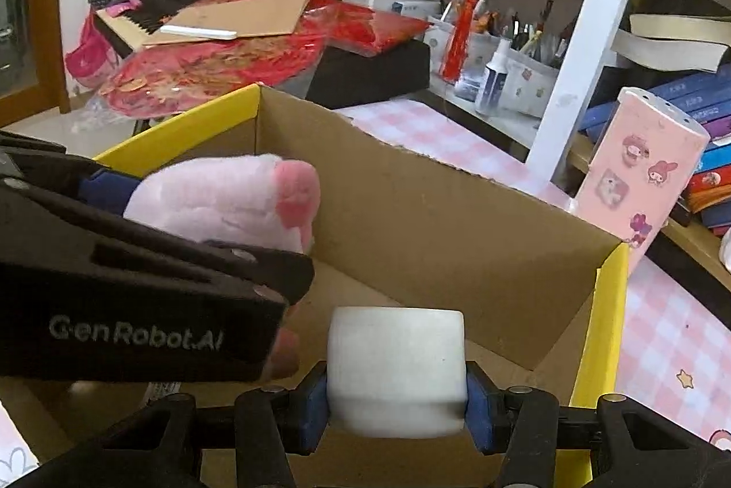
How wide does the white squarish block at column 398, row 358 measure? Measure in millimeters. Best guess: 40mm.
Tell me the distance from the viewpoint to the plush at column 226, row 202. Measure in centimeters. The plush at column 226, row 202 sits about 12.1cm away.
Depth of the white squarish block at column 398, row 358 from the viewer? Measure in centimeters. I'd estimate 11.8cm.
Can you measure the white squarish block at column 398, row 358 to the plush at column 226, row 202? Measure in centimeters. The distance is about 6.8cm.
